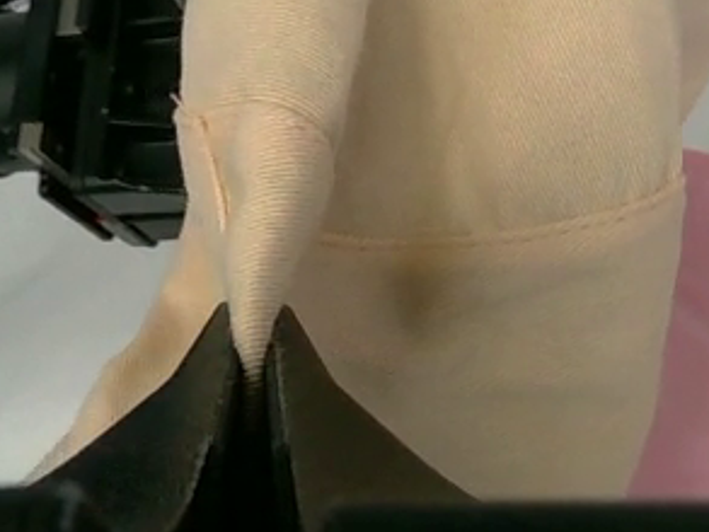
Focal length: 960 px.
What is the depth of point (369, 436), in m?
0.09
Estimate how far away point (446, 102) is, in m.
0.17
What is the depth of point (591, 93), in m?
0.17
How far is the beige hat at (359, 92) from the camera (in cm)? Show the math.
True size ≈ 9.1 cm
Edges: (186, 61), (681, 152)
Size in pixels = √((681 − 186)² + (152 − 61)²) = 503 px
Depth = focal length × true size / size in pixels = 960 × 9.1 / 503 = 17.4 cm
